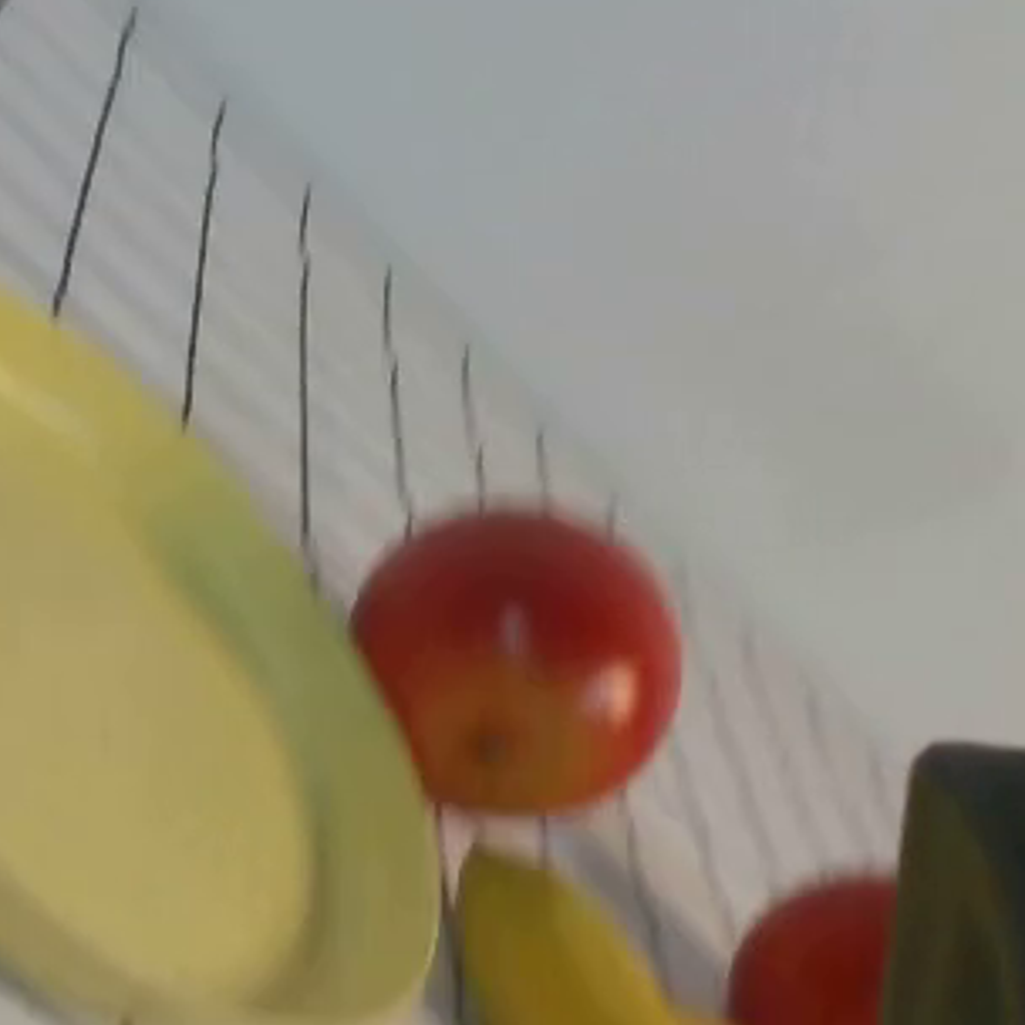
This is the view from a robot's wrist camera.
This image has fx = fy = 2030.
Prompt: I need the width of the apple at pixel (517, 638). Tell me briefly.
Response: Close to 6.6 centimetres.

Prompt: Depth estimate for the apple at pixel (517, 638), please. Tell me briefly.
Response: Roughly 44.8 centimetres from the viewpoint.

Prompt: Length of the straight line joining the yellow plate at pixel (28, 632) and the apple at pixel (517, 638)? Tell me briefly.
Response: 11.6 centimetres

